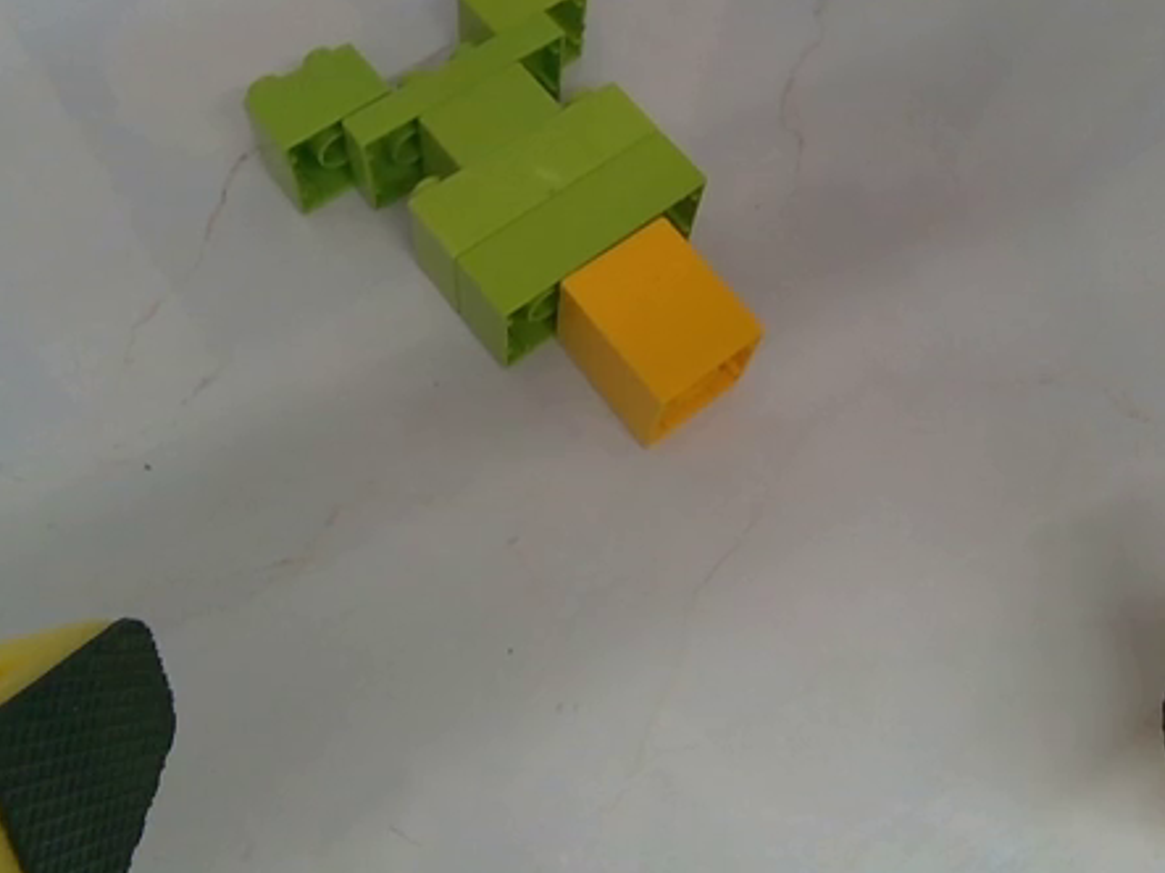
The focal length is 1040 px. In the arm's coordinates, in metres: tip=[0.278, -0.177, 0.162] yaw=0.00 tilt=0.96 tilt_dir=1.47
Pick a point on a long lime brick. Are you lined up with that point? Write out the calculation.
Long lime brick: pixel (511, 272)
Spot straight below the gripper: (572, 785)
Offset right in the image ≈ -0.019 m
Offset up in the image ≈ 0.107 m
Image right, in the arm's axes = (cos(yaw), sin(yaw)) = (cos(0.00), sin(0.00)) = (1.000, 0.000)
Image up, in the arm's axes = (-sin(yaw), cos(yaw)) = (0.000, 1.000)
Move = offset right · image right + offset up · image up = -0.019 · (1.000, 0.000) + 0.107 · (0.000, 1.000) = (-0.019, 0.107) m
Goal = tip + move = (0.278, -0.177) + (-0.019, 0.107) = (0.259, -0.070) m
Distance to move = √((-0.019)² + 0.107²) = 0.109 m
Lined up (within 0.02 m)? 0.109 ≥ 0.02, so no
